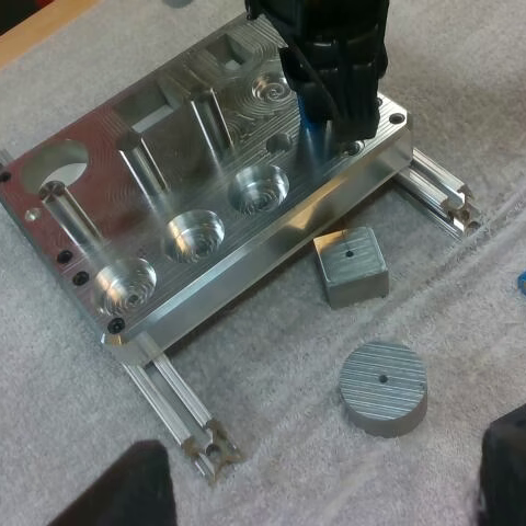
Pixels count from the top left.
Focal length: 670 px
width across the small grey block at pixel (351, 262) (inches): 1.6
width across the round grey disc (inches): 1.9
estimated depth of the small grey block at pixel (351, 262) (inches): 16.7
